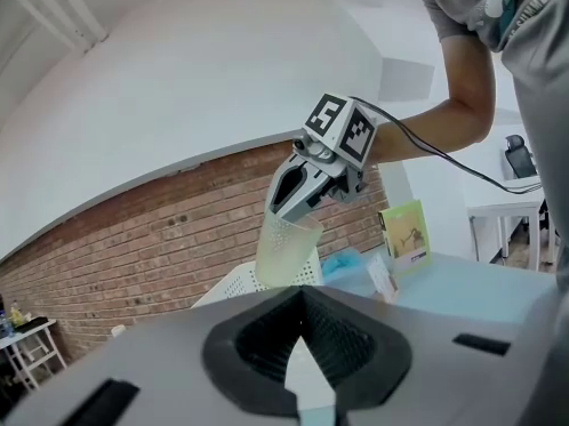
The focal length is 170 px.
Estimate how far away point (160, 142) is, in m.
0.615
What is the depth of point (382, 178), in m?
0.917
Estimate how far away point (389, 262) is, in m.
0.637
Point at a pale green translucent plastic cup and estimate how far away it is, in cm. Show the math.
Position in the image: (286, 243)
Endpoints: (259, 245), (309, 255)
Size in the image = √((309 - 259)² + (255 - 245)²) = 51 px
Real size ≈ 7.2 cm
Distance from the camera = focal length × real size / size in the image = 170 × 7.2 / 51 = 24.0 cm
